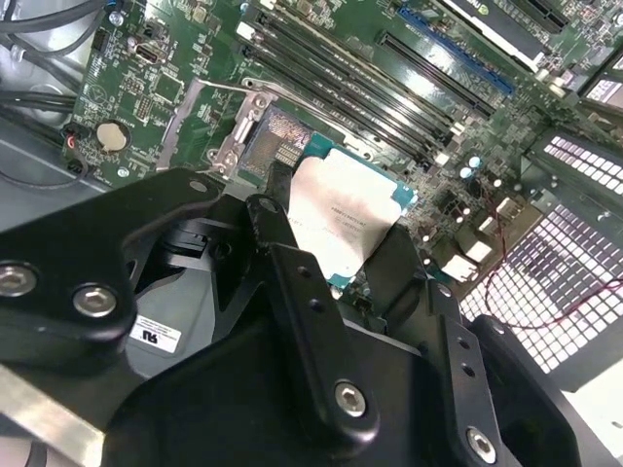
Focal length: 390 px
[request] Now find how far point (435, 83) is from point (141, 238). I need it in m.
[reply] approx. 0.231 metres
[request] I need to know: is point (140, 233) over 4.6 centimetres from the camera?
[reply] yes
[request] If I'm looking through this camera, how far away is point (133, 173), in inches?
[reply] approx. 11.3 inches
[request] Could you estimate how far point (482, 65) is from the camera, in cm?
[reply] approx. 22.8 centimetres
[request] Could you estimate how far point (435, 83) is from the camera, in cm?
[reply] approx. 25.2 centimetres
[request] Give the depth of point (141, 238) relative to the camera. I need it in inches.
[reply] approx. 3.2 inches
